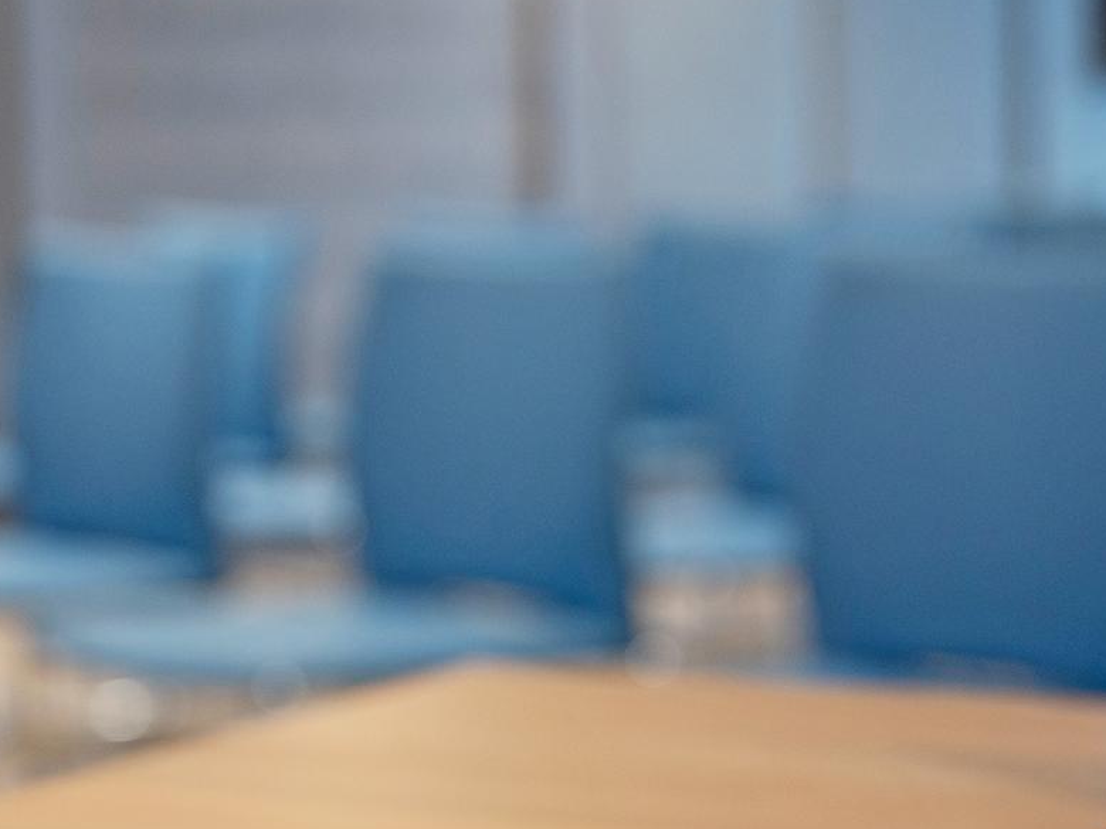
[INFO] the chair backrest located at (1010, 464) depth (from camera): 153.6 inches
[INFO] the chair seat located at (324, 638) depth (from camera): 179.9 inches
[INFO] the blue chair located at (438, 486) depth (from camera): 182.0 inches
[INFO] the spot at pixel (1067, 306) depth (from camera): 153.4 inches
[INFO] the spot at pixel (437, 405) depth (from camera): 180.8 inches
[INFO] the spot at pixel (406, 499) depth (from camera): 183.4 inches
